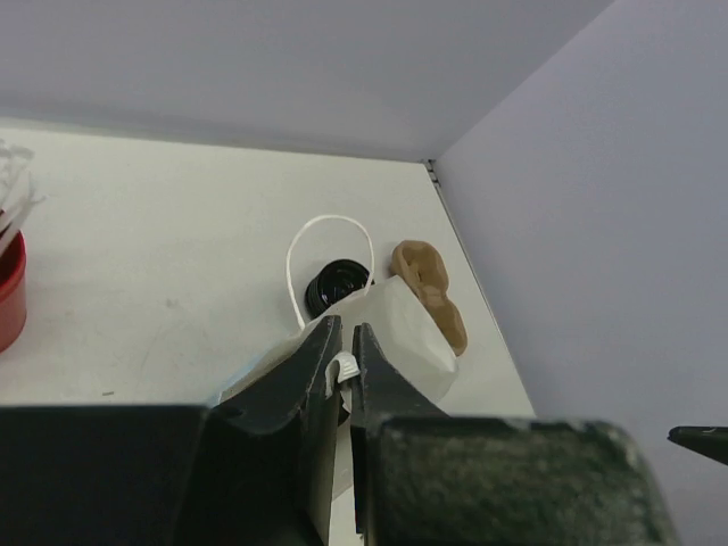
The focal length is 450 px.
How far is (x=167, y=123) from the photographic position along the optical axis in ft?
2.234

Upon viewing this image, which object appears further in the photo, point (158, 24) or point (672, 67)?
point (672, 67)

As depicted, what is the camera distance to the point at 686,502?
73.9 centimetres

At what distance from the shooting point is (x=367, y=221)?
0.843 meters

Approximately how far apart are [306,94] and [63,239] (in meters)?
0.415

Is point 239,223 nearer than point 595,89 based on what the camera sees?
Yes

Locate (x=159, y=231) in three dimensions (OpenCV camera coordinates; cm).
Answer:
(-27.4, -6.3, 60.5)

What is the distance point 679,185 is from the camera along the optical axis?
70.5cm

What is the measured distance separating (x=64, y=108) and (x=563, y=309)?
35.05 inches

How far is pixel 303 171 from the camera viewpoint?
2.635ft

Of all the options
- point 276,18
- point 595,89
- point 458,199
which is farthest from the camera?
point 458,199

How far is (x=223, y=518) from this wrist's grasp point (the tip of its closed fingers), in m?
0.108

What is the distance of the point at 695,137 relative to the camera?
0.683 meters

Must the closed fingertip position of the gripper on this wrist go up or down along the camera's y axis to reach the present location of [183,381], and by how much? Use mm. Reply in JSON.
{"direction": "down", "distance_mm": 109}

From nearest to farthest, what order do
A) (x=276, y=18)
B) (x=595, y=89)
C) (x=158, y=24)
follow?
(x=158, y=24)
(x=276, y=18)
(x=595, y=89)

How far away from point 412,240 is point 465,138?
1.167 feet

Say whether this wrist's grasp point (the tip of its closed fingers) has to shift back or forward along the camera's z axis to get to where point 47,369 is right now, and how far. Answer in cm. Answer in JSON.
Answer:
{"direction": "forward", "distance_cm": 32.0}

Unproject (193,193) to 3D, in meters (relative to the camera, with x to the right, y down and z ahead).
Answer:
(-0.248, -0.124, 0.659)

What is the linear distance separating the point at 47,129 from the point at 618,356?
965mm

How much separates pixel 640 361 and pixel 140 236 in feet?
2.708

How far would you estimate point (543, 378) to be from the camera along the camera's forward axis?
917 millimetres

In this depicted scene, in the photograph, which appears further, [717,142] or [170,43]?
[717,142]

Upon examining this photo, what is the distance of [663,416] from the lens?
752 millimetres

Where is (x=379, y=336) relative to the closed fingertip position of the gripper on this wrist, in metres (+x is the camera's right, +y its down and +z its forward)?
(0.024, 0.044, 0.324)

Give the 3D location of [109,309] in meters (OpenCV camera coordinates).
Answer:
(-0.300, 0.038, 0.529)

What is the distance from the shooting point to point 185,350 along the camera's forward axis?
1.831ft

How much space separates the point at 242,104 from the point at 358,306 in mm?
437
